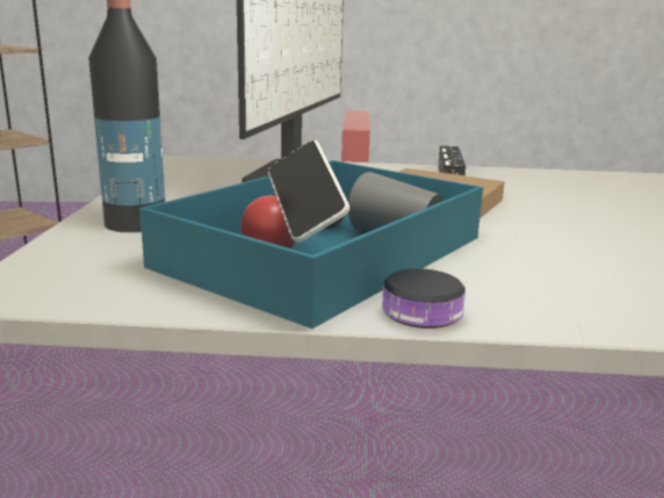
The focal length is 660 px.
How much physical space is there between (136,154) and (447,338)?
0.499m

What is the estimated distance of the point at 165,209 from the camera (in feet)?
2.620

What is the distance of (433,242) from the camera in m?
0.830

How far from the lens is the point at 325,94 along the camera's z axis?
1381mm

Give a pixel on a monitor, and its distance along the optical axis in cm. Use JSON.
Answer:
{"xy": [287, 55], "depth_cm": 111.6}

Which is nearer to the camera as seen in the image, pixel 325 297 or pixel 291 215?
pixel 325 297

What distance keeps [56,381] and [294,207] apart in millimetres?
1418

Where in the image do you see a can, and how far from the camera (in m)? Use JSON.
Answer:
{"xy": [423, 297], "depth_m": 0.650}

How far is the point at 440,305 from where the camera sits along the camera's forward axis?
0.651m

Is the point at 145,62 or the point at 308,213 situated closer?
the point at 308,213

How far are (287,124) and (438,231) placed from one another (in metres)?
0.494

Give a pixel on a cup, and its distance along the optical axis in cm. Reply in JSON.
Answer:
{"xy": [385, 201], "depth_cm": 88.4}

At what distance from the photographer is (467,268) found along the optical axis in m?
0.825

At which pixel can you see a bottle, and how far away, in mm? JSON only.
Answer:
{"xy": [125, 118], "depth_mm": 873}

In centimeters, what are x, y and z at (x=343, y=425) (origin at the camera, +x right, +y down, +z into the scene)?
(2.9, 46.5, 173.6)

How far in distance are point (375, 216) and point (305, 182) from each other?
135 mm

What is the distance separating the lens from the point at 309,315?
25.63 inches

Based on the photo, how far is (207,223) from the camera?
0.860 m

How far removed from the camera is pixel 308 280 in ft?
2.100

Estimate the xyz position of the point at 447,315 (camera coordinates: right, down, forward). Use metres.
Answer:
(0.115, 0.066, 0.657)

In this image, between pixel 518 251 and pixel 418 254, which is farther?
pixel 518 251
